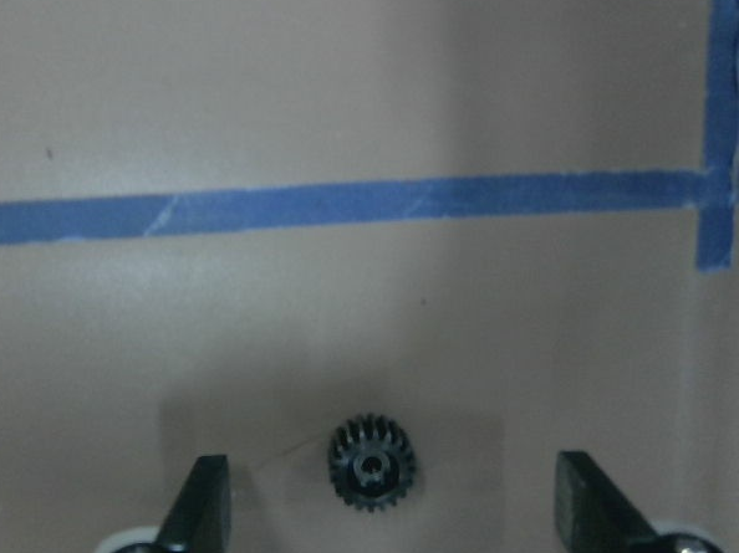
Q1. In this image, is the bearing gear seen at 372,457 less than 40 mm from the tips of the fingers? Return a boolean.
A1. True

